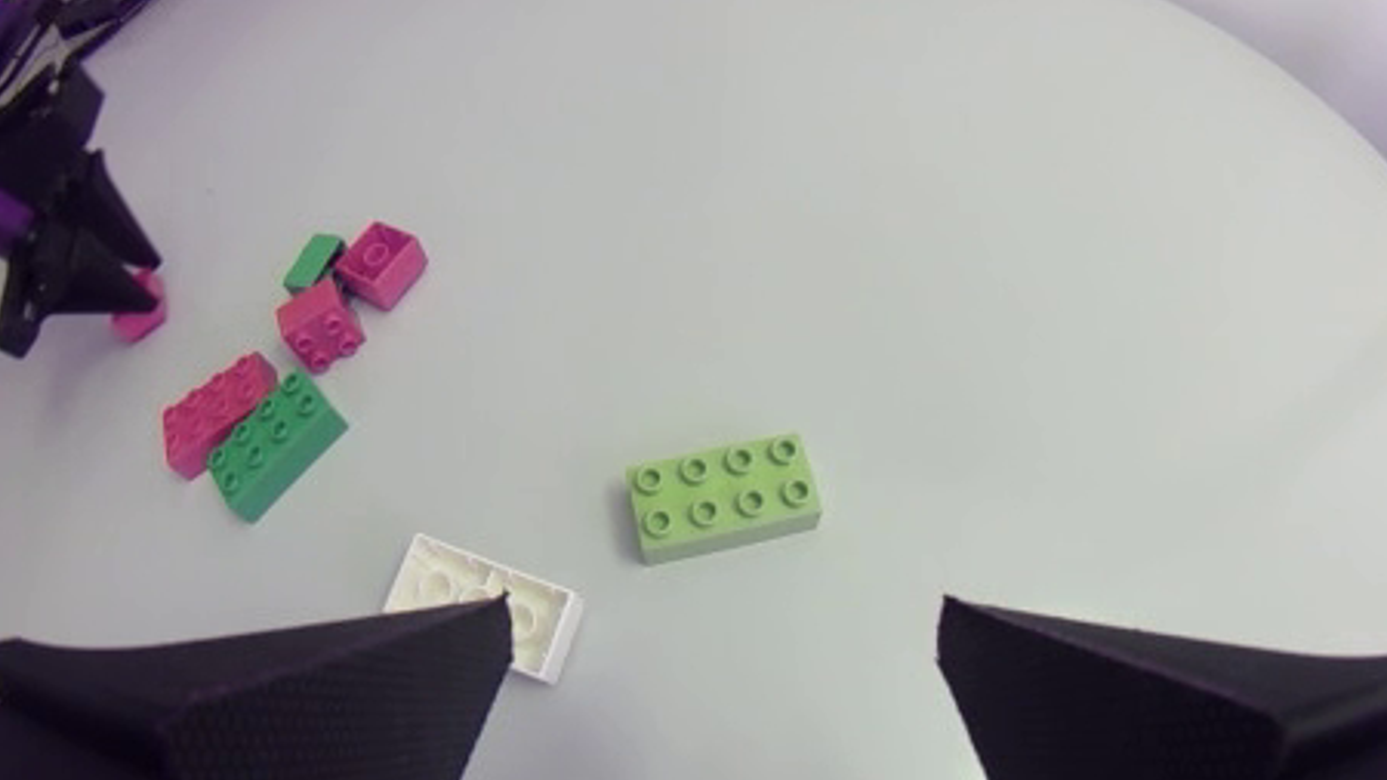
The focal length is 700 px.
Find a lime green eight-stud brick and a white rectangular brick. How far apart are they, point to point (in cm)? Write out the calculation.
Lime green eight-stud brick: at (735, 497), depth: about 23.7 cm
White rectangular brick: at (439, 574), depth: about 22.2 cm
Difference across the image: about 10.5 cm
Depth difference = 23.7 - 22.2 = 1.5 cm
Straight-line distance = sqrt(difference across the image^2 + depth difference^2) = sqrt(10.5^2 + 1.5^2) = 10.6 cm
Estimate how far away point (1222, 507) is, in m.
0.255
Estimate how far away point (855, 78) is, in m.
0.375
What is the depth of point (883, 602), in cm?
24.0
